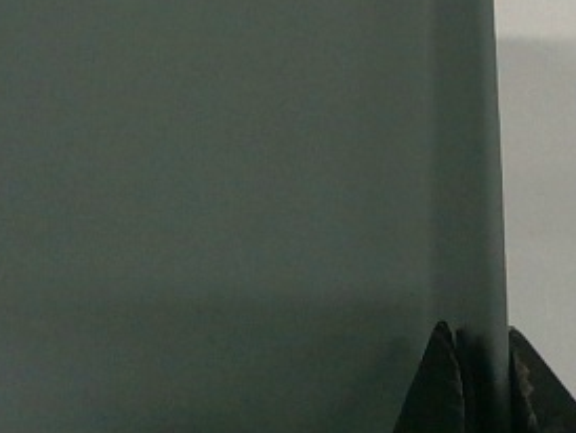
* **depth at the surface at (356, 394) (inches):** 4.2
* **nearer of the surface at (490, 179) and the surface at (278, 28):** surface at (490, 179)
* **the surface at (364, 152) distance from viewpoint (inches):** 4.9
* **camera range to the surface at (51, 347) (inches):** 4.5
* **estimated depth of the surface at (101, 202) (inches):** 4.9
* **camera range to the surface at (432, 303) (inches):** 4.4
